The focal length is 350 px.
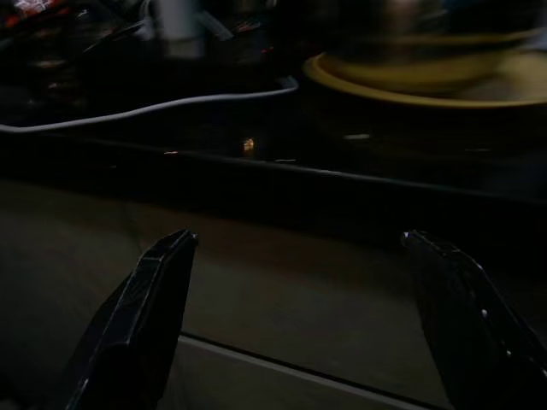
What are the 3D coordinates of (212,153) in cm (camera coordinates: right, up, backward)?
(-4.1, 3.1, -22.4)

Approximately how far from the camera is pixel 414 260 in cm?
10.1

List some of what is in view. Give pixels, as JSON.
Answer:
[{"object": "plate", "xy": [510, 84]}]

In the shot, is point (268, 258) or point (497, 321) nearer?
point (497, 321)

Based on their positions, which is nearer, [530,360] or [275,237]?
[530,360]

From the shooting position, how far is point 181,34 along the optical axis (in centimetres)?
33.1

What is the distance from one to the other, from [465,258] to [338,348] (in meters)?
0.26

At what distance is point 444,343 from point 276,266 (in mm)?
204

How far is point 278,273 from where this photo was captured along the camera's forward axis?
0.28 meters

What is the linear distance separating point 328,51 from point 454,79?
0.10m

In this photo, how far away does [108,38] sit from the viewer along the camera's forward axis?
0.42m

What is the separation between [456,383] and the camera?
0.08 metres

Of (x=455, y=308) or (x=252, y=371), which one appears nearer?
(x=455, y=308)

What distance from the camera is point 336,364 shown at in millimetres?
329

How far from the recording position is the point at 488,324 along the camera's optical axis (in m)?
0.07

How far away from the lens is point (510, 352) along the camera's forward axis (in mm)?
63

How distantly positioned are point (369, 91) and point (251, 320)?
0.750 ft

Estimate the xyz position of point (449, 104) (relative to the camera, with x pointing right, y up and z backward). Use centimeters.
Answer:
(12.1, 6.8, -24.5)
